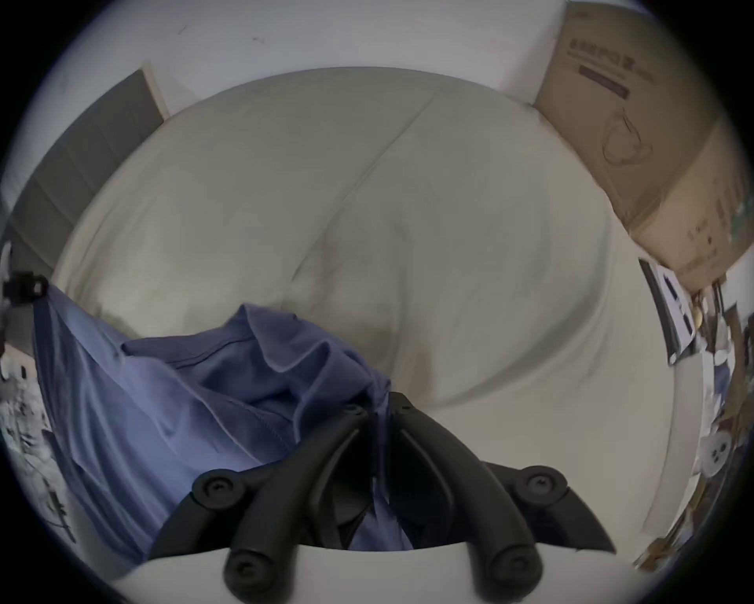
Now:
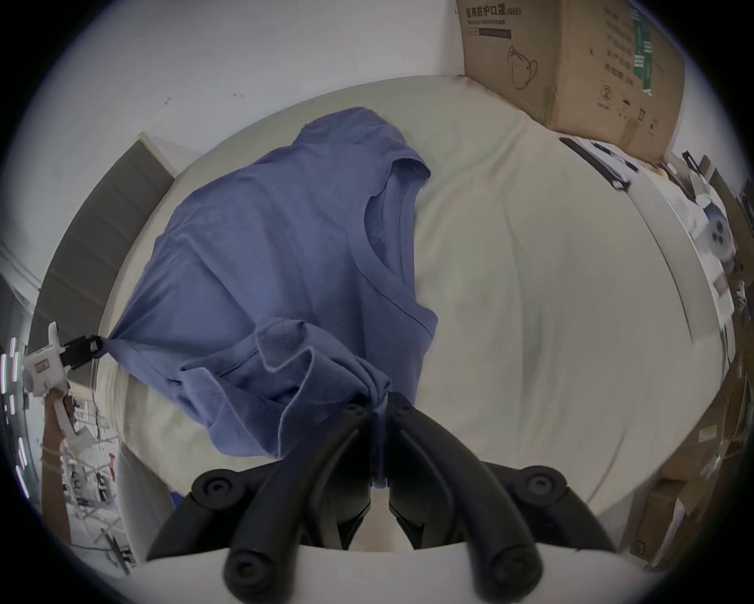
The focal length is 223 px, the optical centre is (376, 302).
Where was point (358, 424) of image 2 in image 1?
on the gripper
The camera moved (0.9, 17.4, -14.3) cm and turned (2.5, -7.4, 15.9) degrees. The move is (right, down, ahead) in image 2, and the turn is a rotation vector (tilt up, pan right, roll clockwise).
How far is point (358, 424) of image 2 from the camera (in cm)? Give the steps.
Same point in image 1: it moves with the camera, so can't triangulate
Depth by eye ≈ 8.0 cm
